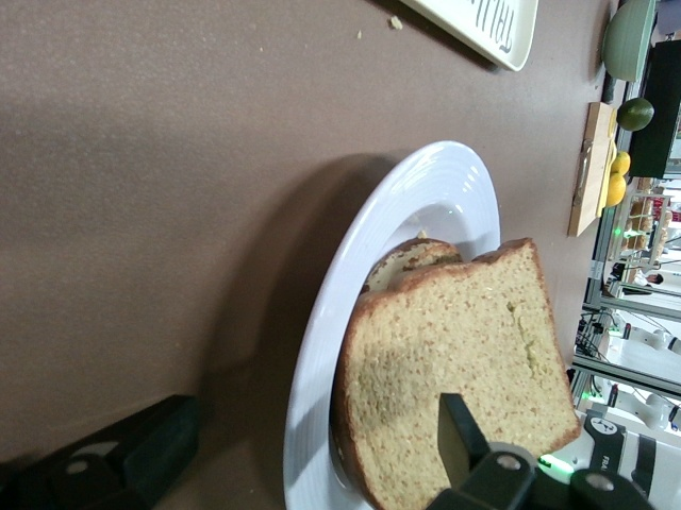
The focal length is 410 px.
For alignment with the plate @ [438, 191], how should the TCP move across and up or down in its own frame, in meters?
Right by 0.056 meters, up by 0.092 meters
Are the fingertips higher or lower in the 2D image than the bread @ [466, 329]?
Lower
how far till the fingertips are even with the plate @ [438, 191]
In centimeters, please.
4.5 centimeters
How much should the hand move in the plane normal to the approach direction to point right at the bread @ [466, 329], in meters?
Right by 0.070 meters, up by 0.025 meters
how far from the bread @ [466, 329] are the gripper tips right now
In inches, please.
3.3 inches
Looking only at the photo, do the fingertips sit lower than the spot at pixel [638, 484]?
No
